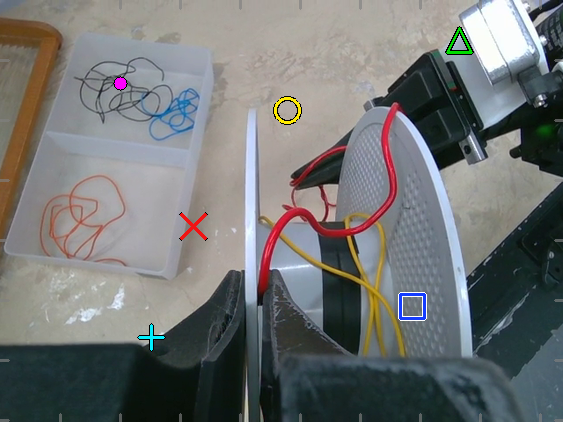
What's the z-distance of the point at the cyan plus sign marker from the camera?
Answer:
Close to 0.423m.
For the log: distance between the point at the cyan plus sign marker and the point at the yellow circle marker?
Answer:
It's about 0.339m.
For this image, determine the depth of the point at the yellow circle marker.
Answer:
0.527m from the camera.
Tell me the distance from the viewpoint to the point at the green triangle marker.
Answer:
Somewhere near 0.236m.
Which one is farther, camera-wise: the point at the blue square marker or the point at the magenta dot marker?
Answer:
Probably the point at the magenta dot marker.
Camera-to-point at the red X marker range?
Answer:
Its depth is about 0.466m.
